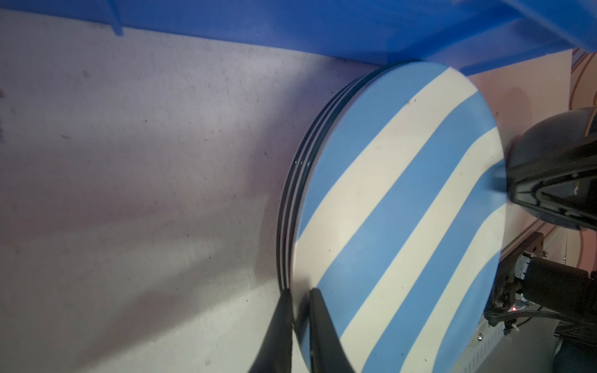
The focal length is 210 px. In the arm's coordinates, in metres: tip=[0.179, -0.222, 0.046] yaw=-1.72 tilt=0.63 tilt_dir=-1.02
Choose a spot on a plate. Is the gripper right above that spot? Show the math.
Plate: at (397, 210)
Spot straight below the gripper: (266, 267)
Offset right in the image ≈ 0.067 m
Offset up in the image ≈ 0.033 m
Image right, in the arm's axes = (cos(yaw), sin(yaw)) = (cos(-1.72), sin(-1.72)) = (-0.149, -0.989)
Image up, in the arm's axes = (-sin(yaw), cos(yaw)) = (0.989, -0.149)
Move = offset right × image right + offset up × image up = 0.067 × (-0.149, -0.989) + 0.033 × (0.989, -0.149) = (0.023, -0.071) m
New position = tip + move = (0.179, -0.222) + (0.023, -0.071) = (0.202, -0.293) m
Length of the move = √(0.023² + (-0.071)²) = 0.075 m
Lined up (within 0.02 m)? 0.075 ≥ 0.02, so no
